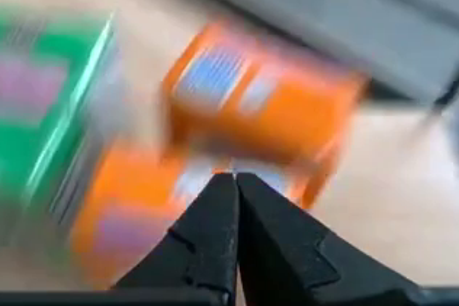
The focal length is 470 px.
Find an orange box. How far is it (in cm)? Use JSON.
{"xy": [259, 97], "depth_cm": 18.1}
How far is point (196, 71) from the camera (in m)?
0.189
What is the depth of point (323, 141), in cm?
17.0
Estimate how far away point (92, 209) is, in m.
0.151
